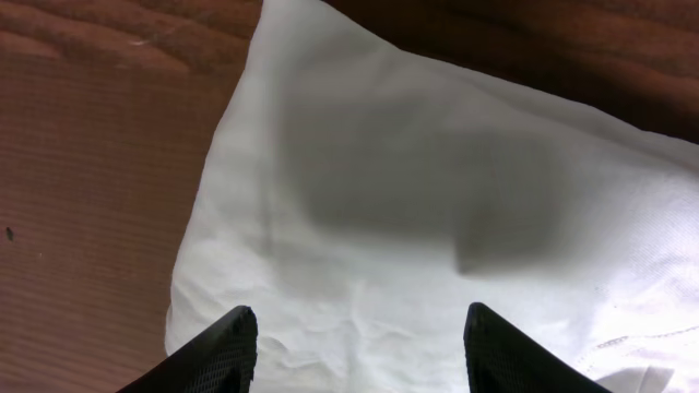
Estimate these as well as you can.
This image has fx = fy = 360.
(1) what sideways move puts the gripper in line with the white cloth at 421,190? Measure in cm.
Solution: Right: 2.7 centimeters.
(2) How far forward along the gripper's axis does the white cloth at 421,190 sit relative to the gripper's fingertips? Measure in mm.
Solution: Around 55 millimeters.
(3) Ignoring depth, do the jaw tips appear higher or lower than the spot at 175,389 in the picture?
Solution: Higher.
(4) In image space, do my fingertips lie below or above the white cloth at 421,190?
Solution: Below.
